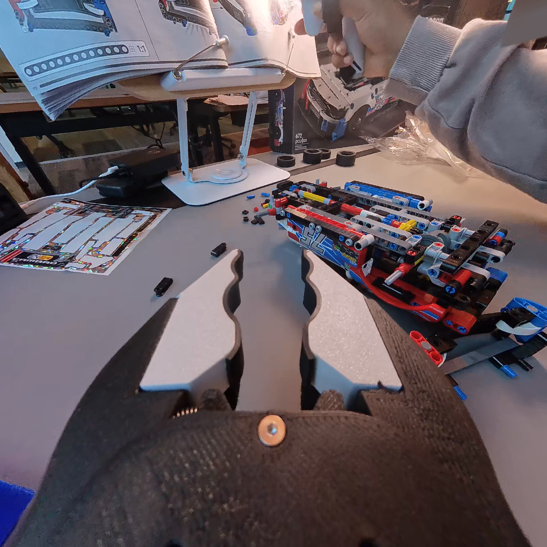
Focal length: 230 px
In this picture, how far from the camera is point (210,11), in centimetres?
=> Its depth is about 29.2 cm.
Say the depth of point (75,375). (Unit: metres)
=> It's about 0.175 m away.
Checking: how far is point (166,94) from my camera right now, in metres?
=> Somewhere near 0.297 m.
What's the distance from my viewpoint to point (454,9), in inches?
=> Point (454,9) sits about 21.0 in away.
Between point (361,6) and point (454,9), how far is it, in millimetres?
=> That's roughly 493 mm.
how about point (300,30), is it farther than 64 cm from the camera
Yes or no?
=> no
